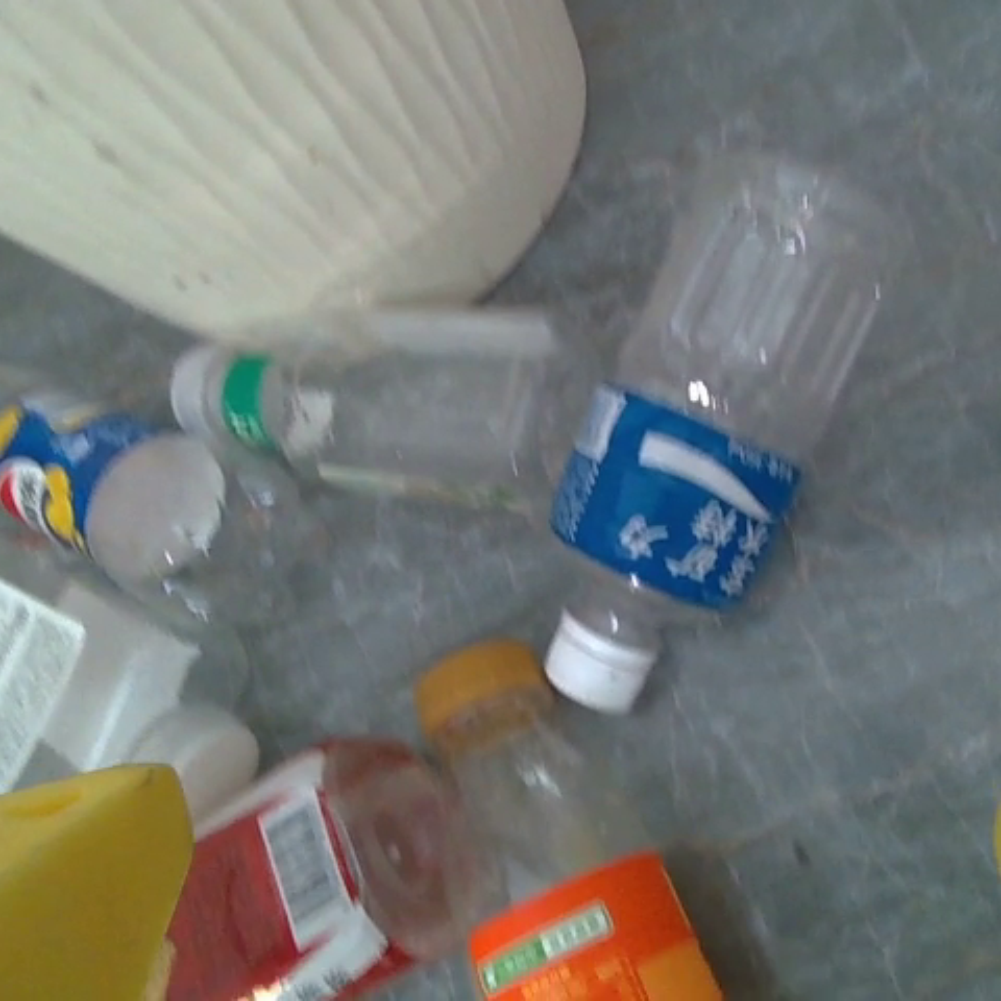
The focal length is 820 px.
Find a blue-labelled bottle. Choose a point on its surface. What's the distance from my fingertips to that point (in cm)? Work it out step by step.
Where the fingertips would meet: pixel (591, 800), depth ≈ 9.3 cm
Blue-labelled bottle: pixel (678, 489), depth ≈ 21.5 cm
Forward = object depth - fingertip depth = 21.5 - 9.3 = 12.2 cm
Right of the fingertips ≈ 2.3 cm
Down from the fingertips ≈ -3.6 cm
Distance = √(forward² + right² + down²) = √(12.2² + 2.3² + (-3.6)²) = 12.9 cm
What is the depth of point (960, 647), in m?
0.236
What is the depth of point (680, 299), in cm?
22.0
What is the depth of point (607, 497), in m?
0.221
